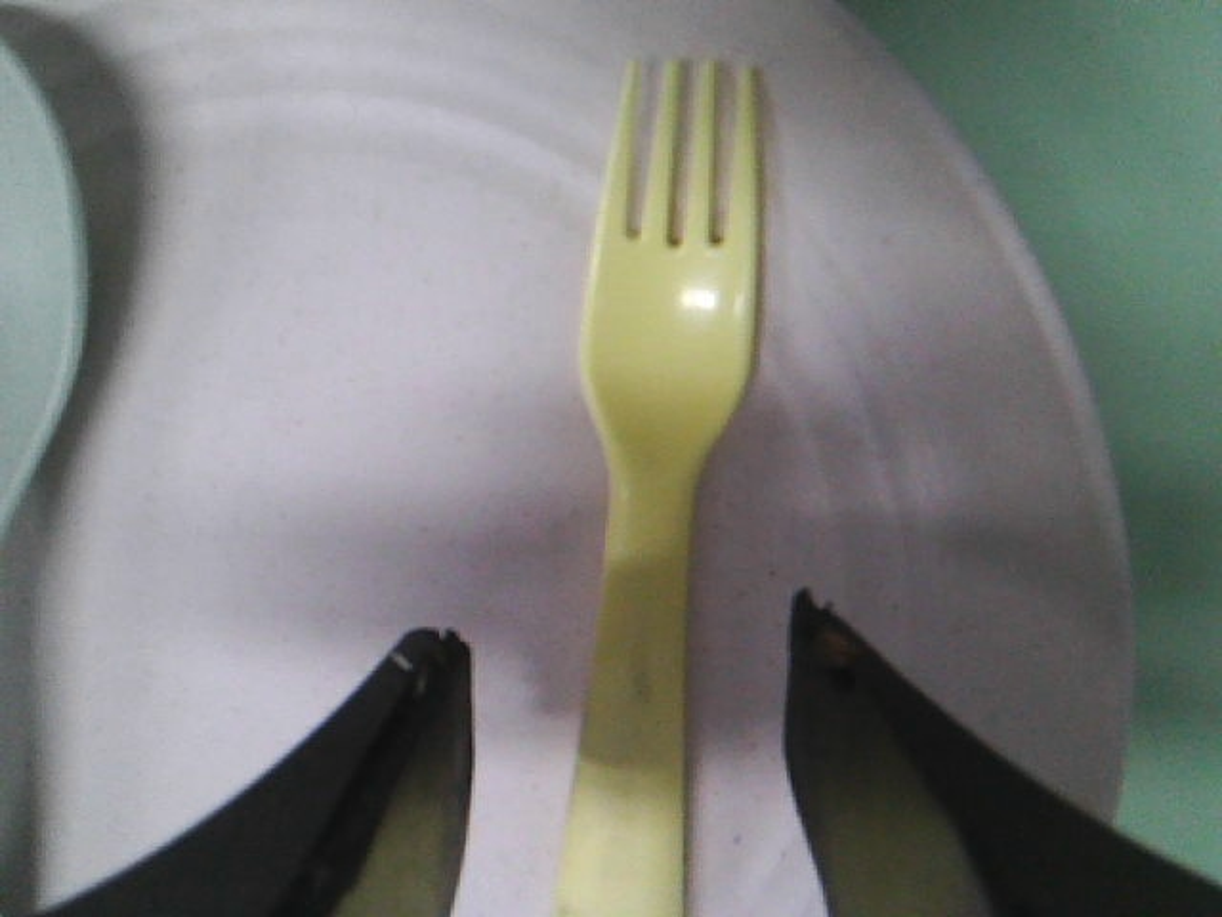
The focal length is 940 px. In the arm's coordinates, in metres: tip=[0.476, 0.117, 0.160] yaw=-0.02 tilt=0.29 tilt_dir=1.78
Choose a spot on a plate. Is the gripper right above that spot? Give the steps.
Plate: at (333, 453)
Going straight down, the gripper lands at: (637, 638)
Gap right in the picture ≈ -0.048 m
Gap up in the picture ≈ 0.028 m
Picture right, in the arm's axes = (cos(yaw), sin(yaw)) = (cos(-0.02), sin(-0.02)) = (1.000, -0.020)
Picture up, in the arm's axes = (-sin(yaw), cos(yaw)) = (0.020, 1.000)
Move = gap right × picture right + gap up × picture up = -0.048 × (1.000, -0.020) + 0.028 × (0.020, 1.000) = (-0.047, 0.029) m
Goal = tip + move = (0.476, 0.117) + (-0.047, 0.029) = (0.429, 0.146) m
Length of the move = √((-0.047)² + 0.029²) = 0.055 m
Lined up (within 0.02 m)? 0.055 ≥ 0.02, so no
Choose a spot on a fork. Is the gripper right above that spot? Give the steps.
Fork: at (669, 323)
Going straight down, the gripper lands at: (637, 638)
Gap right in the picture ≈ 0.005 m
Gap up in the picture ≈ 0.046 m
Picture right, in the arm's axes = (cos(yaw), sin(yaw)) = (cos(-0.02), sin(-0.02)) = (1.000, -0.020)
Picture up, in the arm's axes = (-sin(yaw), cos(yaw)) = (0.020, 1.000)
Move = gap right × picture right + gap up × picture up = 0.005 × (1.000, -0.020) + 0.046 × (0.020, 1.000) = (0.006, 0.046) m
Goal = tip + move = (0.476, 0.117) + (0.006, 0.046) = (0.482, 0.163) m
Length of the move = √(0.006² + 0.046²) = 0.046 m
Lined up (within 0.02 m)? 0.046 ≥ 0.02, so no
